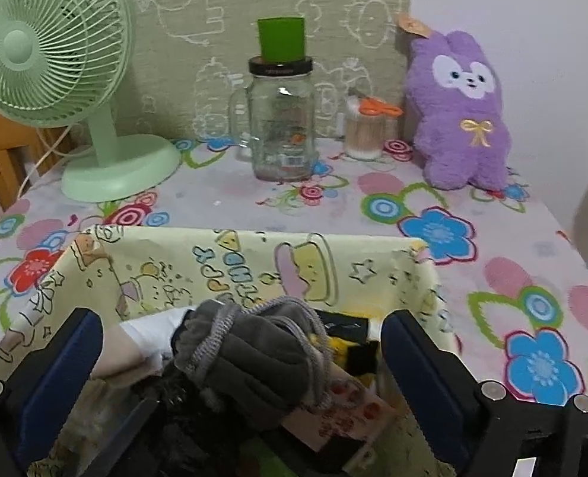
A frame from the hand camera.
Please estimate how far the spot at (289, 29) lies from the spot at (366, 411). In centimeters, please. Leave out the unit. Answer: 34.7
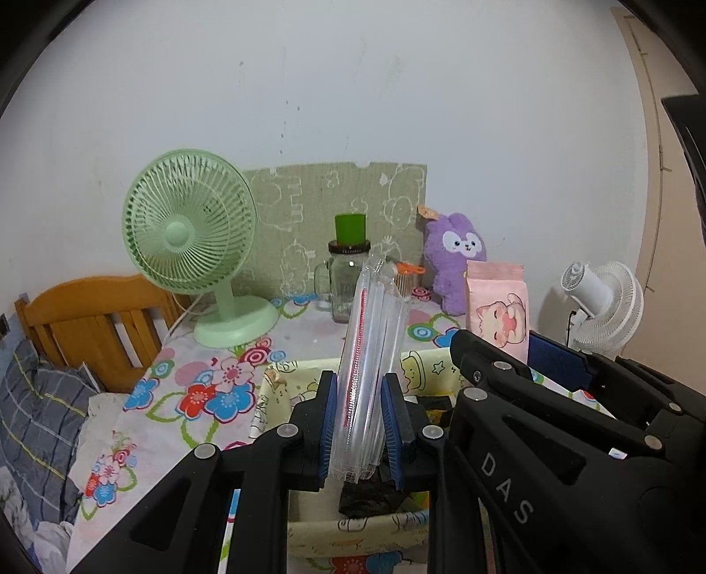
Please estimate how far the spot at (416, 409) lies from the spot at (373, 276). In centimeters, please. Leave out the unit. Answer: 6.9
